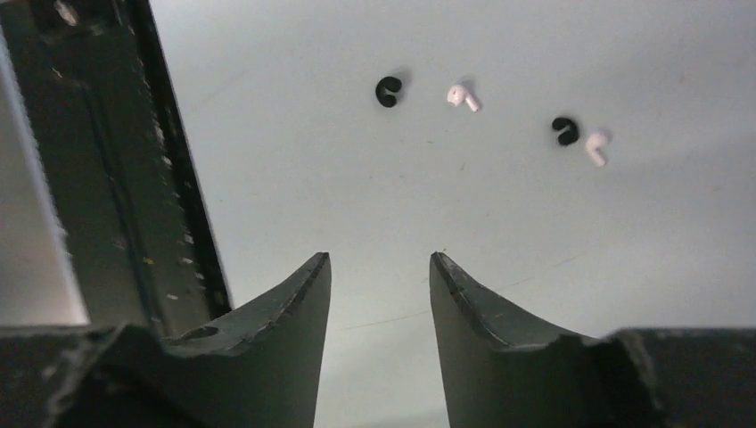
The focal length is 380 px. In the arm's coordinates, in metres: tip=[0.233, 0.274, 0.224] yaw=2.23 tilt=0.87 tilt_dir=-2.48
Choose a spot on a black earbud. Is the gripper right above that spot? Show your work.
Black earbud: at (390, 84)
Going straight down, the gripper lands at: (380, 230)
Gap right in the image: about 0.008 m
Gap up in the image: about 0.133 m
Image right, in the arm's axes = (cos(yaw), sin(yaw)) = (cos(2.23), sin(2.23)) = (-0.612, 0.790)
Image up, in the arm's axes = (-sin(yaw), cos(yaw)) = (-0.790, -0.612)
Move = gap right * image right + gap up * image up = 0.008 * (-0.612, 0.790) + 0.133 * (-0.790, -0.612) = (-0.110, -0.075) m
New position = tip + move = (0.233, 0.274) + (-0.110, -0.075) = (0.123, 0.199) m
Length of the move = sqrt((-0.110)^2 + (-0.075)^2) = 0.133 m
Lined up (within 0.02 m)? 0.133 >= 0.02, so no
